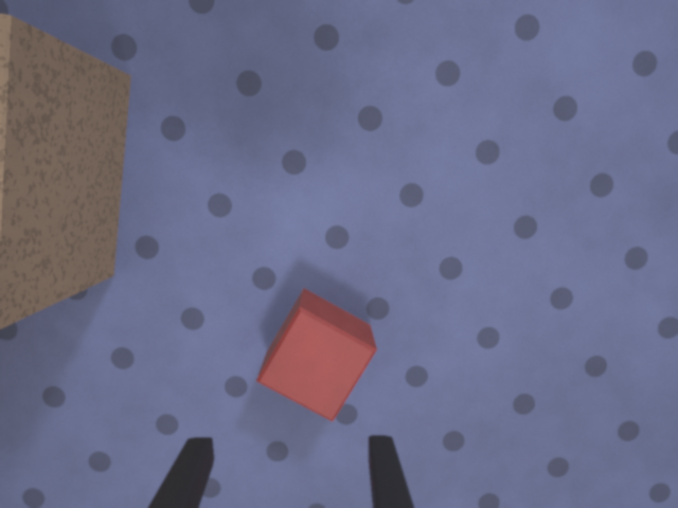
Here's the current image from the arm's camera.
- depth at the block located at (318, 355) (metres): 0.212
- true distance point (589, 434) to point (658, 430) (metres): 0.037
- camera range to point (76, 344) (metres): 0.249
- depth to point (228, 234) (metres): 0.241
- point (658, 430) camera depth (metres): 0.262
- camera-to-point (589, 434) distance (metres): 0.262
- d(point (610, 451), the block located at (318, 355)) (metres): 0.173
